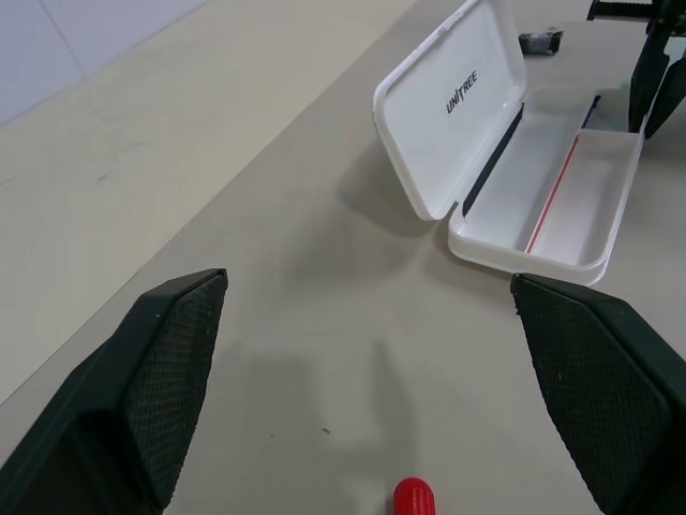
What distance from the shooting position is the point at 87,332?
271 mm

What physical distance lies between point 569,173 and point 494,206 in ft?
0.20

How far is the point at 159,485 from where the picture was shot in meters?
0.07

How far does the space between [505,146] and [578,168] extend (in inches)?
2.03

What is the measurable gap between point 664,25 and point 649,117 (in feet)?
0.18

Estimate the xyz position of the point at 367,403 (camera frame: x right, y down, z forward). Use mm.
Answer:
(12, 68, 201)

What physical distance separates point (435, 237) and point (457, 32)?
0.421 ft

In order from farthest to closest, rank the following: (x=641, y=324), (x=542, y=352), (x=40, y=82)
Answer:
1. (x=40, y=82)
2. (x=542, y=352)
3. (x=641, y=324)

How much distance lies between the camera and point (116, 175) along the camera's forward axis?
40.8 centimetres

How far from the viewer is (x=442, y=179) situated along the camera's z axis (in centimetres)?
26.2

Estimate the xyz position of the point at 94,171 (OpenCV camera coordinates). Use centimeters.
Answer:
(-24.8, -9.0, 42.0)

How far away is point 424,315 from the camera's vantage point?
9.05 inches

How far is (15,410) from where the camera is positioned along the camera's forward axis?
23.6 cm

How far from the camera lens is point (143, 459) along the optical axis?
6.1 centimetres

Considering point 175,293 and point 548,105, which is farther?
point 548,105

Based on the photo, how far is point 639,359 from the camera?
63 millimetres

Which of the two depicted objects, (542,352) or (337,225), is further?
(337,225)
